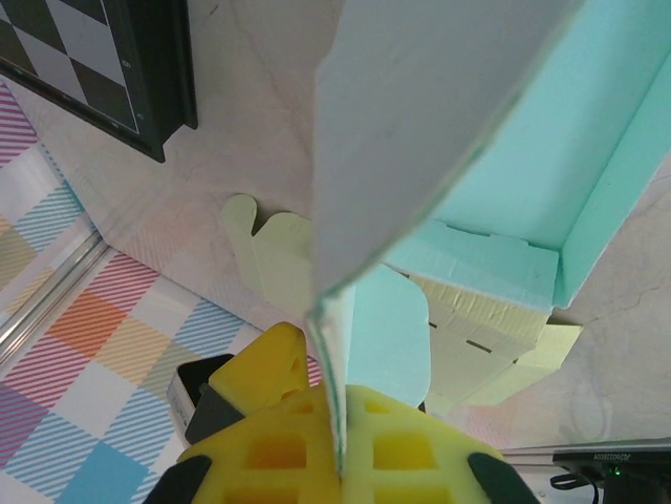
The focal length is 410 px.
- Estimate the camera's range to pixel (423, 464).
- 6.9 cm.
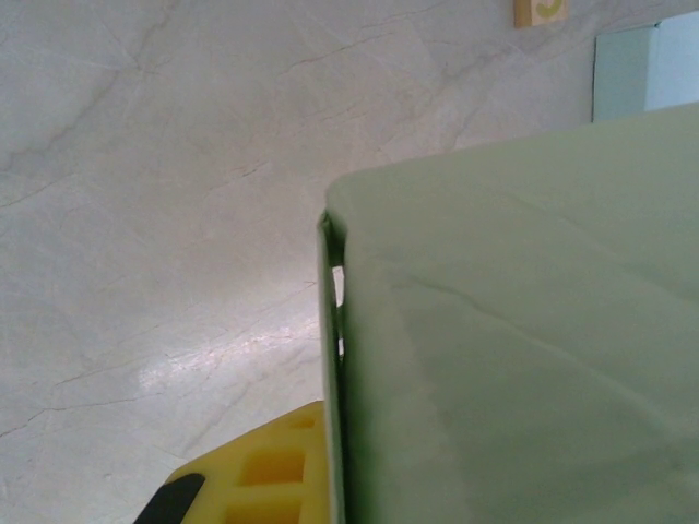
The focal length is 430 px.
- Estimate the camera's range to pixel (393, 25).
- 24.3 cm.
